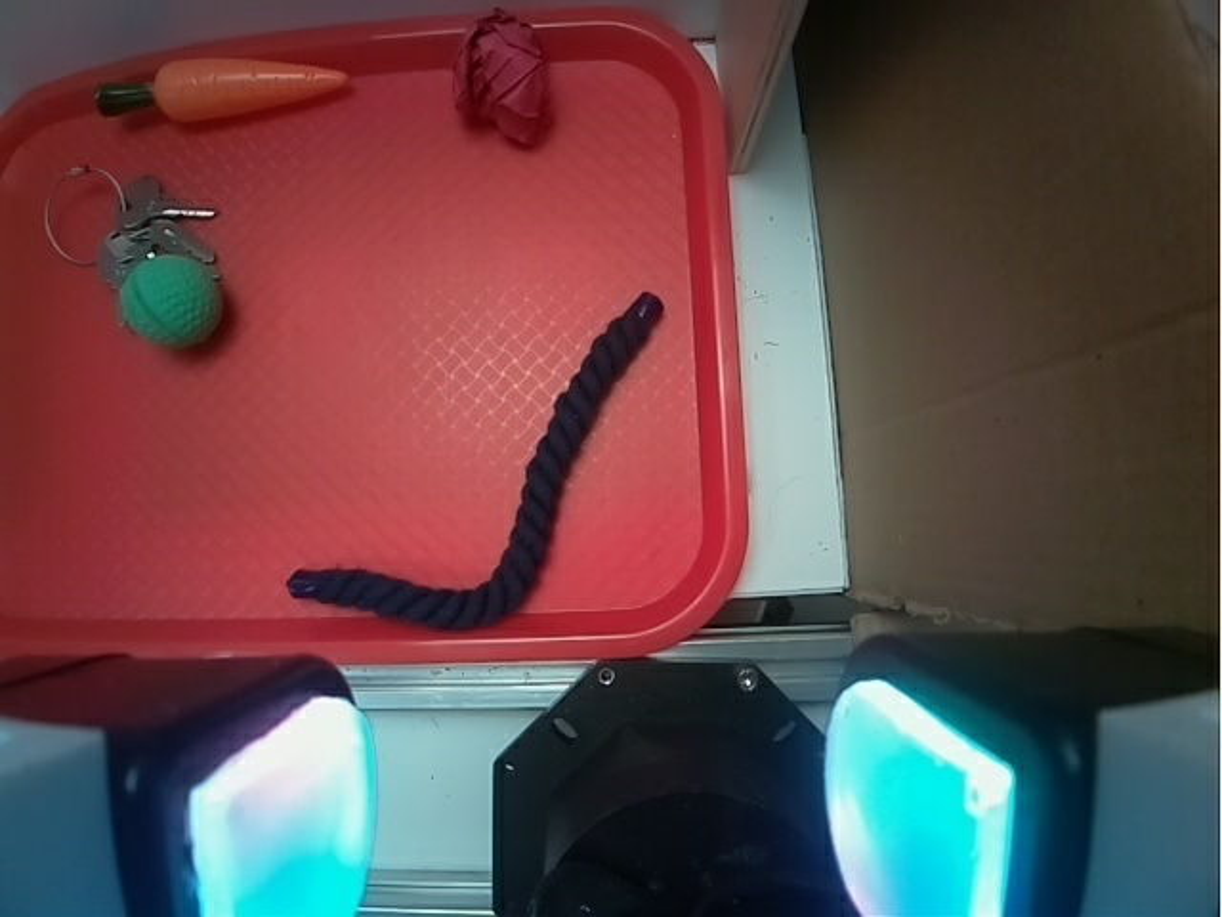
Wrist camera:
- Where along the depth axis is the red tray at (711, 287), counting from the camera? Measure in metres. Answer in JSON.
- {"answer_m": 0.302}
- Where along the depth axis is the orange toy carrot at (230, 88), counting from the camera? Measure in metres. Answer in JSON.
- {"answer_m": 0.312}
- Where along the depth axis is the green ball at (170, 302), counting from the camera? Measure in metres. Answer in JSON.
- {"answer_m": 0.285}
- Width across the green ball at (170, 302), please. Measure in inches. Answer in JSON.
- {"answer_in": 1.8}
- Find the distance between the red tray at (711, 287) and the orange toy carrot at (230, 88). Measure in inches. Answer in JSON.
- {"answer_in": 10.7}
